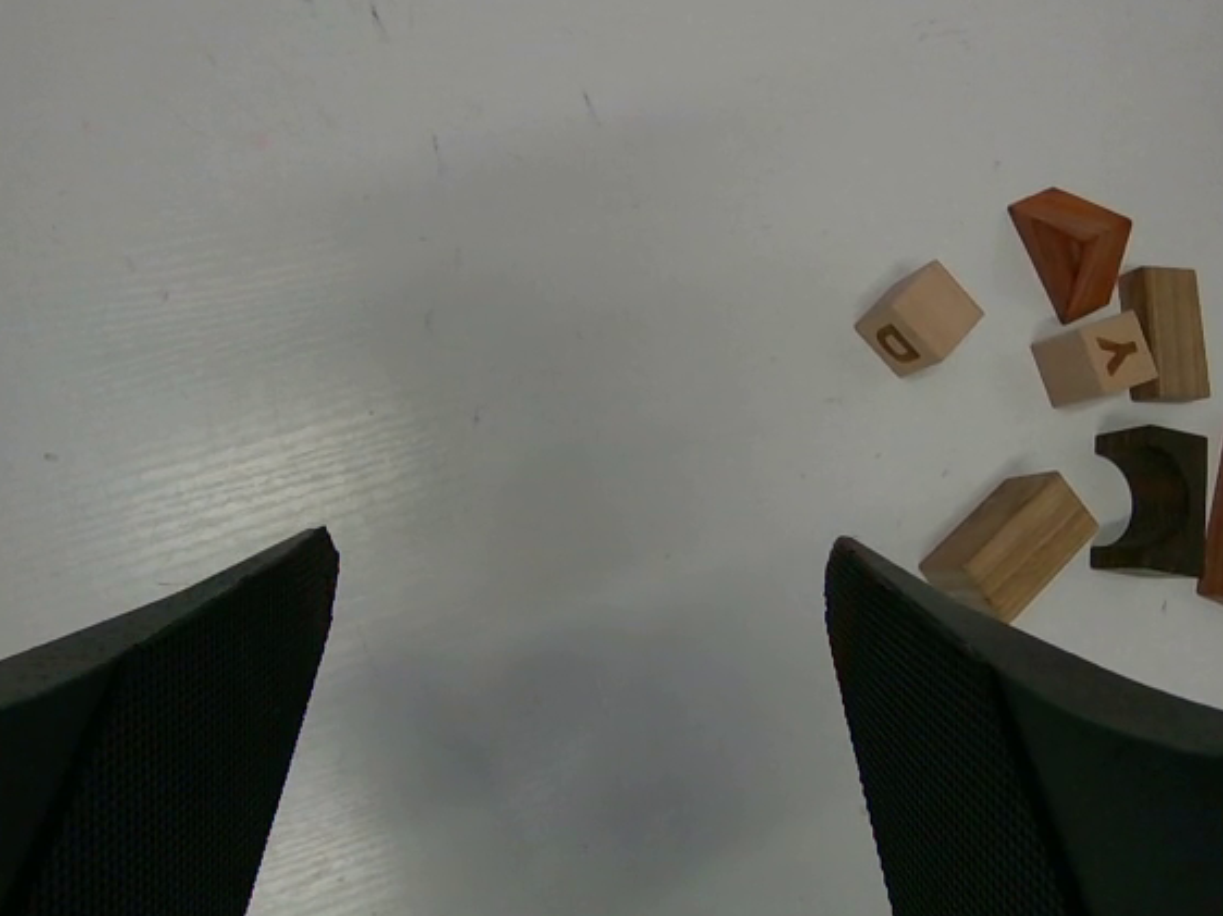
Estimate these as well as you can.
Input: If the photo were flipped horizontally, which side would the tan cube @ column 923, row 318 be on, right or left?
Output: Left
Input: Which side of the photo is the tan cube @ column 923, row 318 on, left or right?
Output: Right
